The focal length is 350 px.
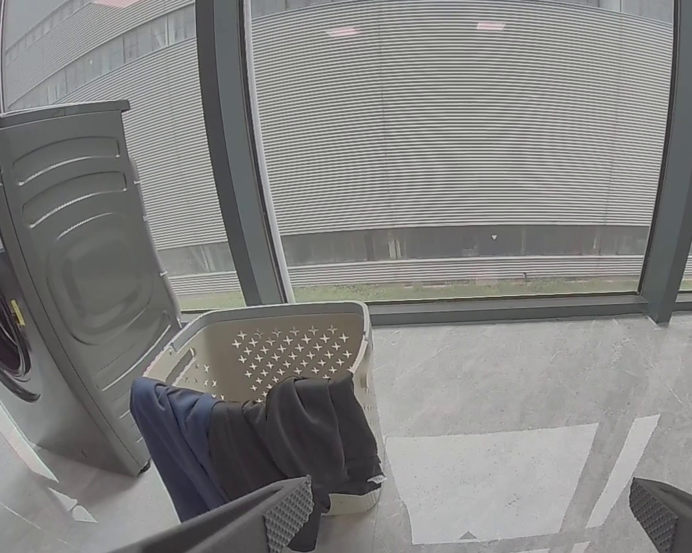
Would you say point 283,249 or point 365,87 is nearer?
point 365,87

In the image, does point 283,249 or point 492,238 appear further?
point 283,249

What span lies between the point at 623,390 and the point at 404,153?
99.8 cm

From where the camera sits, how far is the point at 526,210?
106.8cm

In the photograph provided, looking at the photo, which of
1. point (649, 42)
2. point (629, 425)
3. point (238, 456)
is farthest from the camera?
point (649, 42)

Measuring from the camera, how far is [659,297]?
905 millimetres

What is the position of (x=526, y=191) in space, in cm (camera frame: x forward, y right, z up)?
(104.3, 59.3, 30.4)

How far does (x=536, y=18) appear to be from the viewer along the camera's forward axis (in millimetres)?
826

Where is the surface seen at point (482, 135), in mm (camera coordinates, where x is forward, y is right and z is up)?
(1015, 413, 466)

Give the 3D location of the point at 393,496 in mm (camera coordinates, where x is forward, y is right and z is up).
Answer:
(625, 73, -449)

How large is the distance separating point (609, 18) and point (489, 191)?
0.73 metres

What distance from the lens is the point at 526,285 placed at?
1.17 metres

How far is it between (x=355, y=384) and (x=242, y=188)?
34.71 inches

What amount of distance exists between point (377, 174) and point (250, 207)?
442 millimetres

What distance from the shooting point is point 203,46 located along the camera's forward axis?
95.3 centimetres

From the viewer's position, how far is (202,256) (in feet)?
4.64

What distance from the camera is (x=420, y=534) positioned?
0.53 meters

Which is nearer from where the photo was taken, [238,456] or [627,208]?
[238,456]

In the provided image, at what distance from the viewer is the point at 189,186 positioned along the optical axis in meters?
1.31

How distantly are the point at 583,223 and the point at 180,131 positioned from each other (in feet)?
4.90

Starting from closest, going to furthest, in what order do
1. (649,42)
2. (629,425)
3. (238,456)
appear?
(238,456) < (629,425) < (649,42)

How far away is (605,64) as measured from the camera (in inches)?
31.83

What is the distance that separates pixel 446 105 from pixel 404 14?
0.32 m
